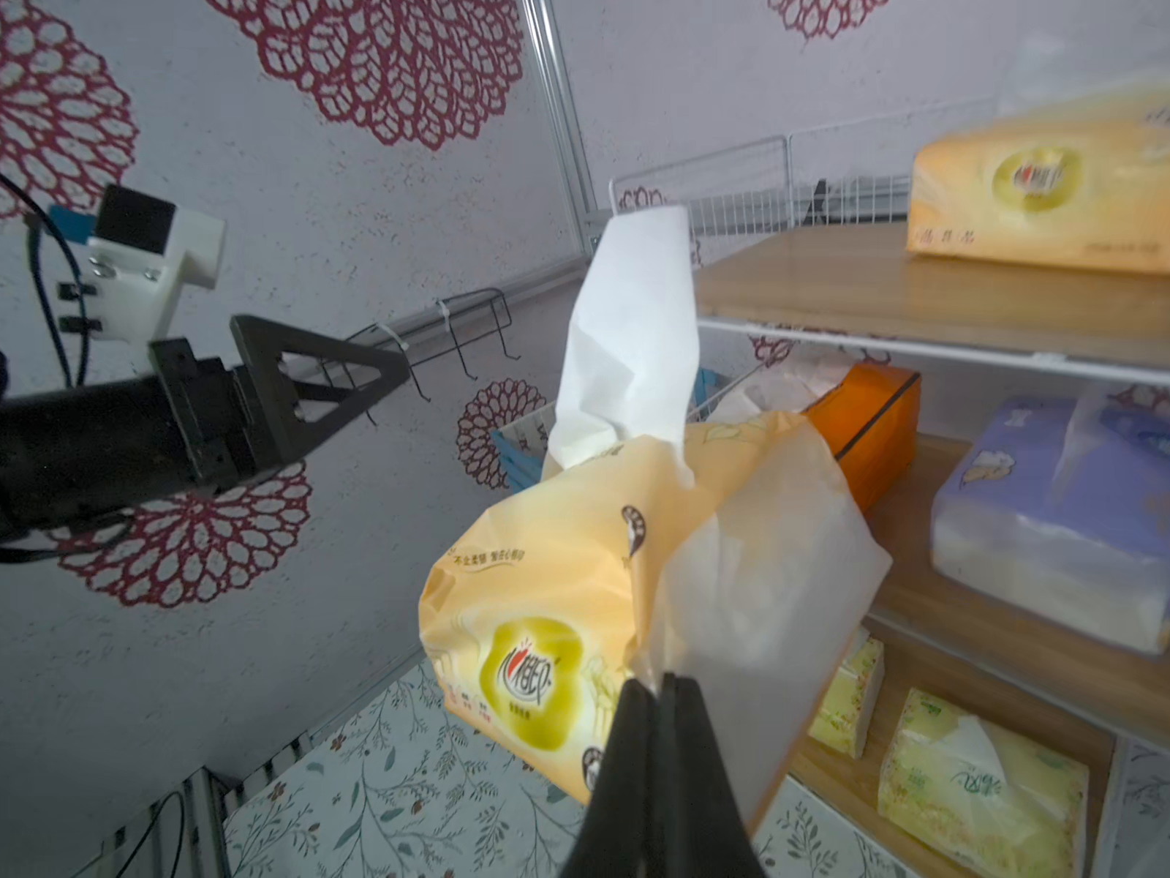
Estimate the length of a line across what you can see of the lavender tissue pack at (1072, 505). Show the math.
Real size: about 13.2 cm
Edge pixels: (1041, 615), (1104, 399)
Apparent size = sqrt((1104 - 1041)^2 + (615 - 399)^2) = 225 px
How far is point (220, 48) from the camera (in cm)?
48.4
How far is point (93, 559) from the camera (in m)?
0.49
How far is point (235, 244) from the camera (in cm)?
52.1
